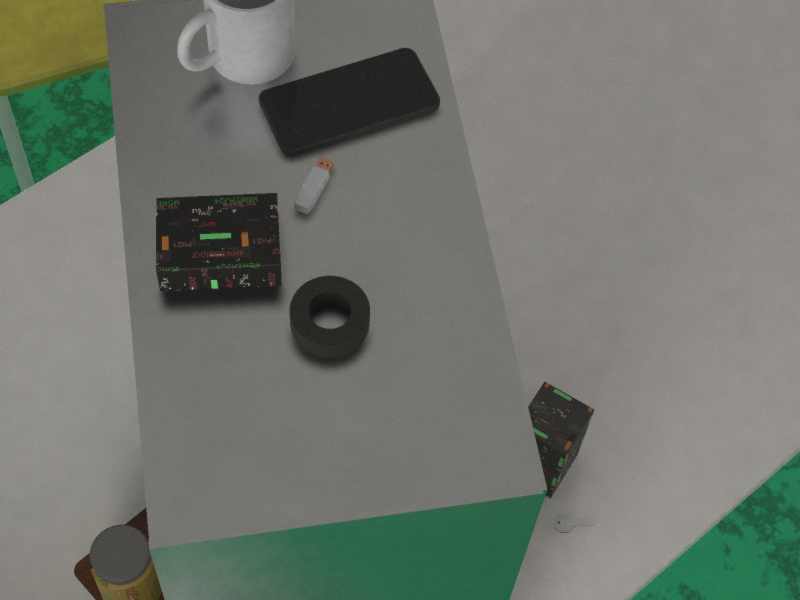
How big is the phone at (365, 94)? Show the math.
Real span ≈ 14.2 cm
Opposite edges: (269, 125), (427, 75)
Apparent span = √((427 - 269)² + (125 - 75)²) = 166 px
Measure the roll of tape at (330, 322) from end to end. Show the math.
Real span ≈ 6.4 cm
Opposite edges: (330, 276), (330, 357)
Apparent span = 357 - 276 = 81 px
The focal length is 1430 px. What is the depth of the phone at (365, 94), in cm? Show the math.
Distance from the camera = focal length × real span / apparent span = 1430 × 14.2 / 166 = 122.3 cm
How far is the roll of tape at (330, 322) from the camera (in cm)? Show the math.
Distance from the camera = focal length × real span / apparent span = 1430 × 6.4 / 81 = 113.0 cm
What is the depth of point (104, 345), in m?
1.77
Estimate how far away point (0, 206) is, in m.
1.86
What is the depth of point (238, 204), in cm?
111.2
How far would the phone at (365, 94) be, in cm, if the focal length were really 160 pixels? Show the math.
Distance from the camera = focal length × real span / apparent span = 160 × 14.2 / 166 = 13.7 cm
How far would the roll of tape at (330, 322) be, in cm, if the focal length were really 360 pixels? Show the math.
Distance from the camera = focal length × real span / apparent span = 360 × 6.4 / 81 = 28.4 cm
